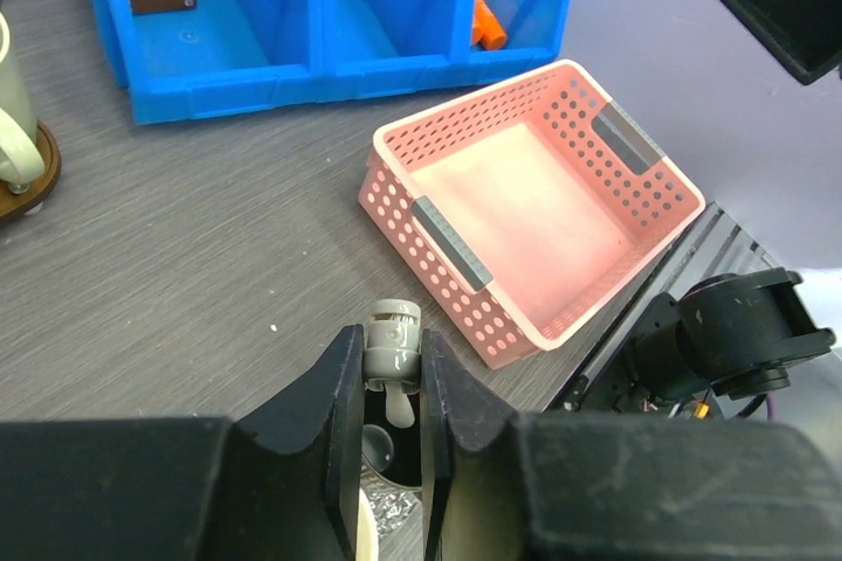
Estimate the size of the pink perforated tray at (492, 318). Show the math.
Actual size ~ 21.2 cm
Edge pixels: (452, 100), (611, 301)
Size in the image = sqrt((611 - 452)**2 + (301 - 100)**2) = 256 px
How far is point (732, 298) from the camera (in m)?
0.36
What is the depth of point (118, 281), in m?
0.35
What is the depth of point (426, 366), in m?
0.11
